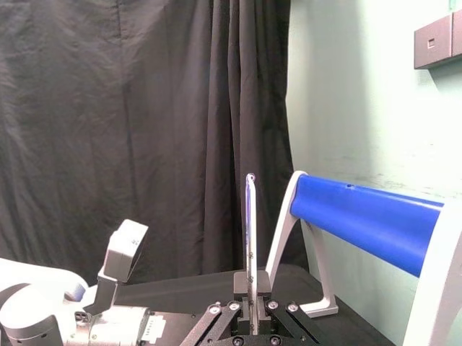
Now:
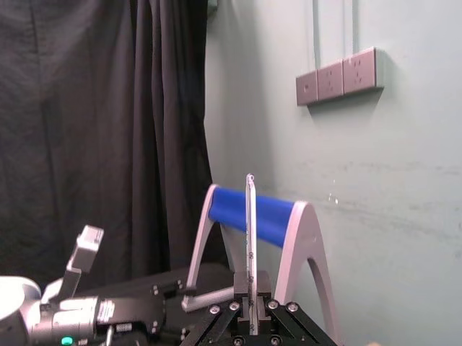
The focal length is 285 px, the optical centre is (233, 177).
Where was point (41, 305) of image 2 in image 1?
[76, 313]
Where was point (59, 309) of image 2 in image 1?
[98, 320]
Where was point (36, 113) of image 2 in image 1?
[118, 97]
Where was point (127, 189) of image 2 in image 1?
[201, 174]
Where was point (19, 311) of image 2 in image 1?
[54, 316]
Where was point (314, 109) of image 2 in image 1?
[441, 72]
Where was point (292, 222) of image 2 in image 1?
[440, 238]
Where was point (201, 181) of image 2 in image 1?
[281, 167]
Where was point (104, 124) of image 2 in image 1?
[180, 106]
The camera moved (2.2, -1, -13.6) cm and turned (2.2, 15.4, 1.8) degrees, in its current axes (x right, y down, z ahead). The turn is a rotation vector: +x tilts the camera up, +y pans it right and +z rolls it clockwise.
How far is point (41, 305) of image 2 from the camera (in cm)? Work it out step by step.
Match in image 1: (76, 313)
Lens distortion: small
Without the rotation = (76, 313) rotated by (-2.2, -15.4, -1.8) degrees = (-44, 367)
Shift in x = -44 − 41 = -85 px
Pixels from centre = -44 − 233 = -277 px
Depth = (focal length × move right − pixels from centre × move ahead) ÷ shift = (285 × 2.2 − (-277) × (-13.6)) ÷ (-85) = (627 − 3767.2) ÷ (-85) = -3140.2 ÷ (-85) = 36.9 cm
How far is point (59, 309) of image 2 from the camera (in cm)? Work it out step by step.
Match in image 1: (98, 320)
Lens distortion: small
Without the rotation = (98, 320) rotated by (-2.2, -15.4, -1.8) degrees = (-11, 370)
Shift in x = -11 − 59 = -70 px
Pixels from centre = -11 − 233 = -244 px
Depth = (focal length × move right − pixels from centre × move ahead) ÷ shift = (285 × 2.2 − (-244) × (-13.6)) ÷ (-70) = (627 − 3318.4) ÷ (-70) = -2691.4 ÷ (-70) = 38.4 cm
